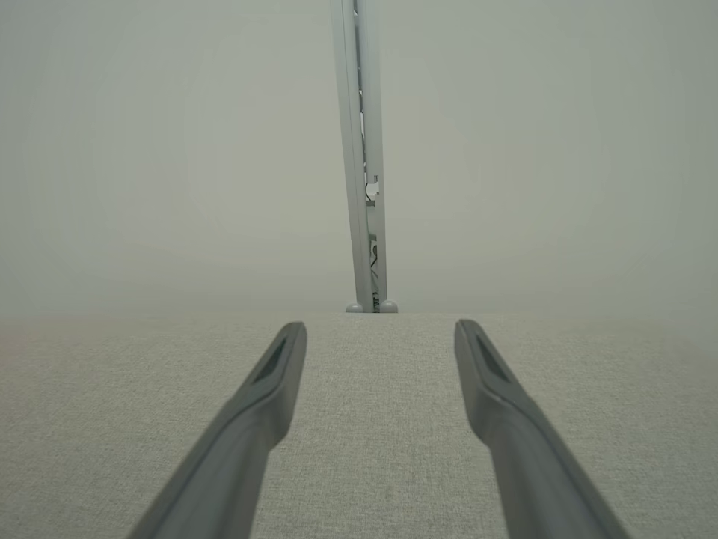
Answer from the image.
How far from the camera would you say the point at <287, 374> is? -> around 8.4 cm
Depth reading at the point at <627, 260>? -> around 69.0 cm
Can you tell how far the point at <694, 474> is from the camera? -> around 22.0 cm
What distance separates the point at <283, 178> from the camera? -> around 72.0 cm
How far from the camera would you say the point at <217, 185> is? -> around 74.0 cm
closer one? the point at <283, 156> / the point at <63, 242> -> the point at <283, 156>
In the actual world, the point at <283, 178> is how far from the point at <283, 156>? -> around 3.9 cm
